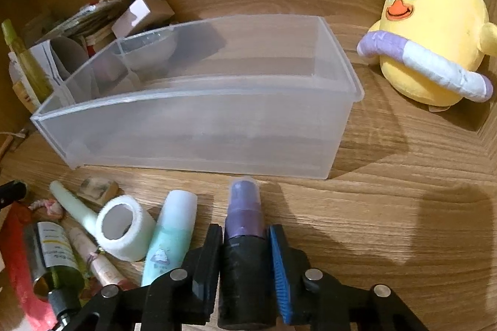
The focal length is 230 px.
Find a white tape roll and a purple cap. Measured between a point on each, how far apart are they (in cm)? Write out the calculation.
White tape roll: at (117, 229), depth ≈ 13.2 cm
Purple cap: at (243, 213), depth ≈ 11.4 cm
Offset in the image plane ≈ 8.6 cm
Depth offset = 13.2 − 11.4 = 1.8 cm
Distance = √(offset in the image plane² + depth offset²) = √(8.6² + 1.8²) = 8.8 cm
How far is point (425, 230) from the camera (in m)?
0.12
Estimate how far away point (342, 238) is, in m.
0.13
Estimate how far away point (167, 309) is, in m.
0.06
